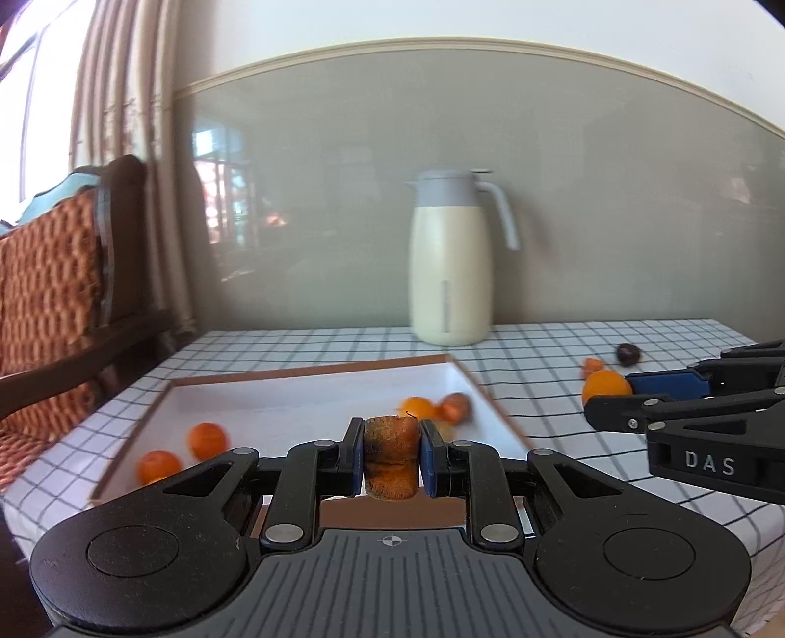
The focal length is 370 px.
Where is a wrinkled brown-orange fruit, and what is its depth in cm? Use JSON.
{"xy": [391, 457], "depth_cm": 11.7}
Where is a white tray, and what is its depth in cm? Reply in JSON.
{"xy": [304, 374], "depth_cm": 40.2}
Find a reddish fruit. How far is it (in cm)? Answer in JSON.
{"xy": [457, 406], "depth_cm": 35.3}
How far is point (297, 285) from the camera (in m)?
0.715
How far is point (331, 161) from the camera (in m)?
0.635
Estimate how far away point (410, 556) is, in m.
0.055
